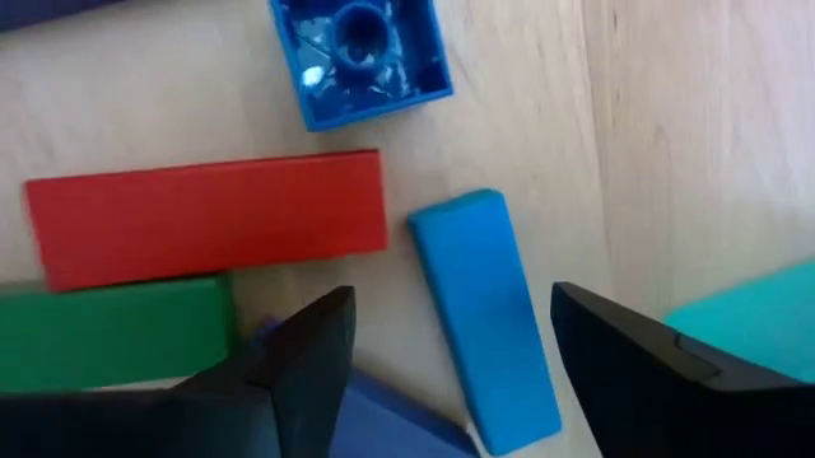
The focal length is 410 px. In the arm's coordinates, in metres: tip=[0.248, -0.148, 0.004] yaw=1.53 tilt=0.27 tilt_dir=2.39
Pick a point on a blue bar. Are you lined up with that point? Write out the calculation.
Blue bar: at (490, 318)
Where the gripper would land: (449, 301)
Gap right in the image ≈ 0.011 m
Gap up in the image ≈ -0.005 m
Image right, in the arm's axes = (cos(yaw), sin(yaw)) = (cos(1.53), sin(1.53)) = (0.041, 0.999)
Image up, in the arm's axes = (-sin(yaw), cos(yaw)) = (-0.999, 0.041)
Move = gap right × image right + gap up × image up = 0.011 × (0.041, 0.999) + (-0.005) × (-0.999, 0.041) = (0.005, 0.011) m
Target = tip + move = (0.248, -0.148) + (0.005, 0.011) = (0.253, -0.137) m
Length of the move = √(0.005² + 0.011²) = 0.012 m
Lined up (within 0.02 m)? 0.012 < 0.02, so yes
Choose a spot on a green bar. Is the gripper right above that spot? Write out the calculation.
Green bar: at (115, 331)
Where the gripper would land: (449, 301)
Gap right in the image ≈ -0.079 m
Gap up in the image ≈ -0.002 m
Image right, in the arm's axes = (cos(yaw), sin(yaw)) = (cos(1.53), sin(1.53)) = (0.041, 0.999)
Image up, in the arm's axes = (-sin(yaw), cos(yaw)) = (-0.999, 0.041)
Move = gap right × image right + gap up × image up = -0.079 × (0.041, 0.999) + (-0.002) × (-0.999, 0.041) = (-0.001, -0.079) m
Target = tip + move = (0.248, -0.148) + (-0.001, -0.079) = (0.247, -0.227) m
Length of the move = √((-0.001)² + (-0.079)²) = 0.079 m
Lined up (within 0.02 m)? 0.079 ≥ 0.02, so no
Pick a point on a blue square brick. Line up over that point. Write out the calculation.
Blue square brick: at (361, 57)
Where the gripper would land: (449, 301)
Gap right in the image ≈ -0.022 m
Gap up in the image ≈ 0.057 m
Image right, in the arm's axes = (cos(yaw), sin(yaw)) = (cos(1.53), sin(1.53)) = (0.041, 0.999)
Image up, in the arm's axes = (-sin(yaw), cos(yaw)) = (-0.999, 0.041)
Move = gap right × image right + gap up × image up = -0.022 × (0.041, 0.999) + 0.057 × (-0.999, 0.041) = (-0.058, -0.020) m
Target = tip + move = (0.248, -0.148) + (-0.058, -0.020) = (0.190, -0.168) m
Length of the move = √((-0.058)² + (-0.020)²) = 0.061 m
Already lined up (within 0.02 m)? 0.061 ≥ 0.02, so no
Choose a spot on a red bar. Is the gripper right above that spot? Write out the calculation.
Red bar: at (204, 235)
Where the gripper would land: (449, 301)
Gap right in the image ≈ -0.058 m
Gap up in the image ≈ 0.020 m
Image right, in the arm's axes = (cos(yaw), sin(yaw)) = (cos(1.53), sin(1.53)) = (0.041, 0.999)
Image up, in the arm's axes = (-sin(yaw), cos(yaw)) = (-0.999, 0.041)
Move = gap right × image right + gap up × image up = -0.058 × (0.041, 0.999) + 0.020 × (-0.999, 0.041) = (-0.022, -0.057) m
Target = tip + move = (0.248, -0.148) + (-0.022, -0.057) = (0.226, -0.205) m
Length of the move = √((-0.022)² + (-0.057)²) = 0.061 m
Lined up (within 0.02 m)? 0.061 ≥ 0.02, so no
